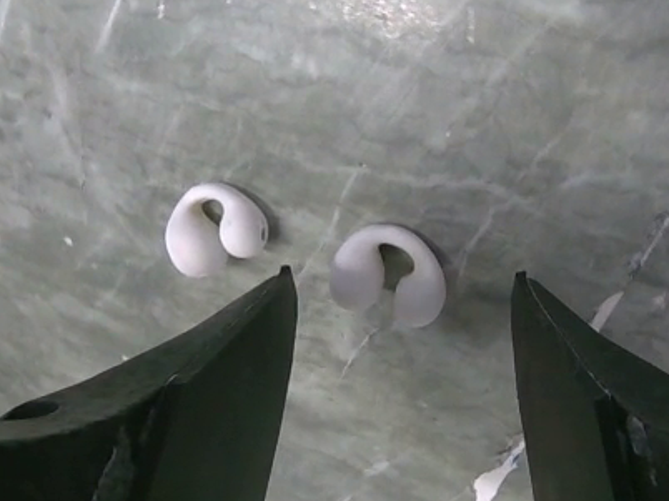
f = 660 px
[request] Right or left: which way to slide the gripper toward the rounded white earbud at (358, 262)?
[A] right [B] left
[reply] B
